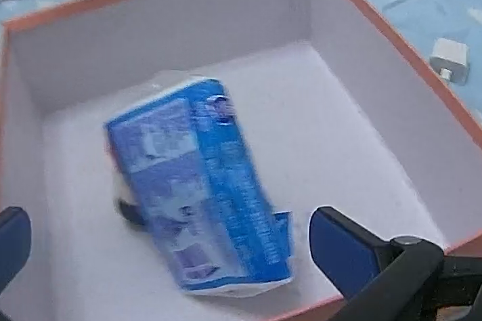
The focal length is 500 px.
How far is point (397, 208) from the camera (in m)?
0.371
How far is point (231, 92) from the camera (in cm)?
50.4
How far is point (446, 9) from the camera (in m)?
0.552
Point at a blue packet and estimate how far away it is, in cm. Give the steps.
Position in the image: (183, 160)
Opposite edges: (154, 96), (255, 294)
Span in the image = sqrt((255 - 154)^2 + (294 - 96)^2) = 222 px
Real span ≈ 14.6 cm
Depth = focal length * real span / span in the image = 500 * 14.6 / 222 = 32.9 cm
